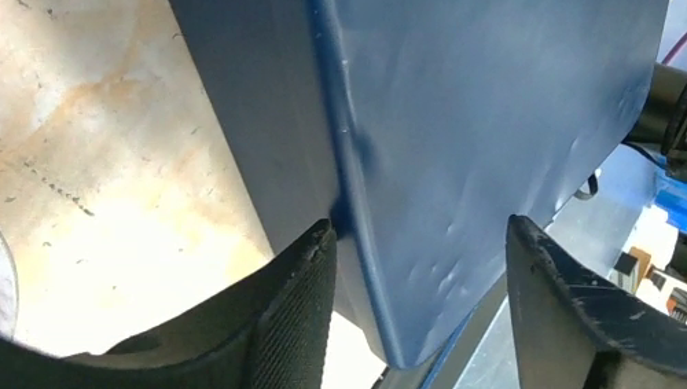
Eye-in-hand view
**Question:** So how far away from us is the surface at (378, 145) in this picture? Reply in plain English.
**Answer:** The surface at (378, 145) has a depth from the camera of 13.7 centimetres.

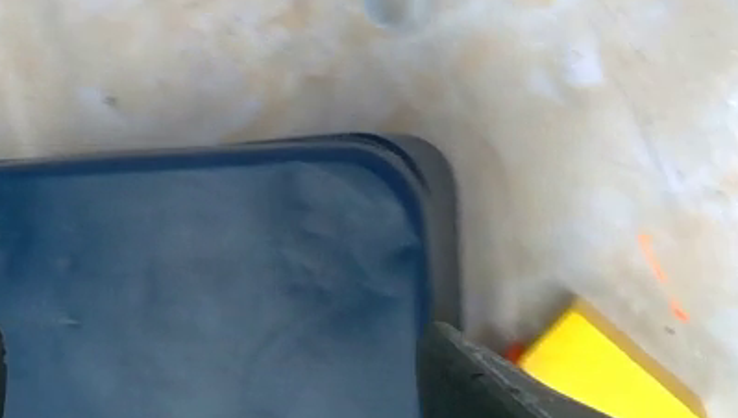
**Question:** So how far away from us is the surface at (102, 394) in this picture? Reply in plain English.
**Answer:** The surface at (102, 394) has a depth from the camera of 25.7 centimetres.

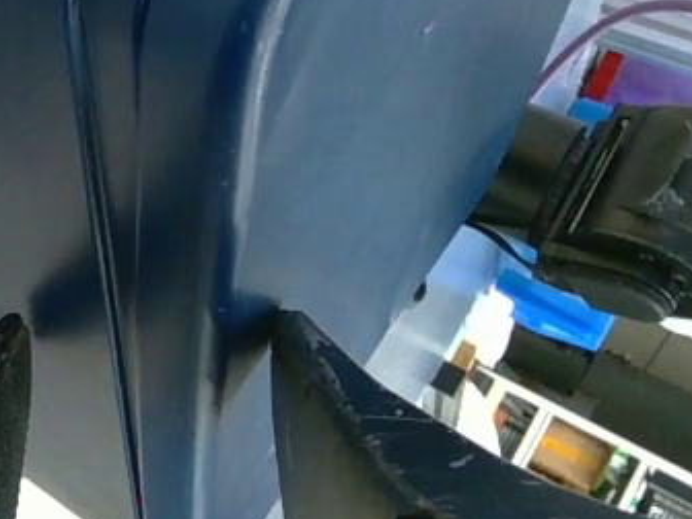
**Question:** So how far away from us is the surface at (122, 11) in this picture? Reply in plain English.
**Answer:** The surface at (122, 11) has a depth from the camera of 8.4 centimetres.

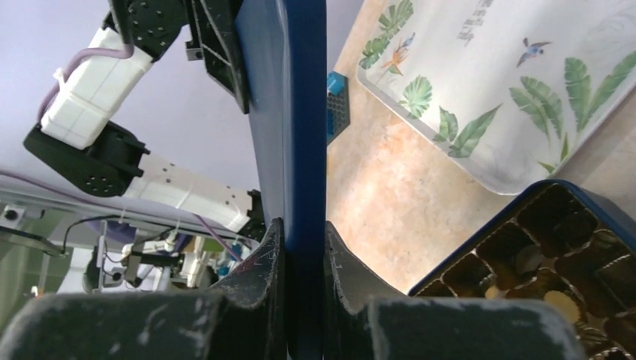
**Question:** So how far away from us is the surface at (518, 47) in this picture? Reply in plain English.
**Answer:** The surface at (518, 47) has a depth from the camera of 33.8 centimetres.

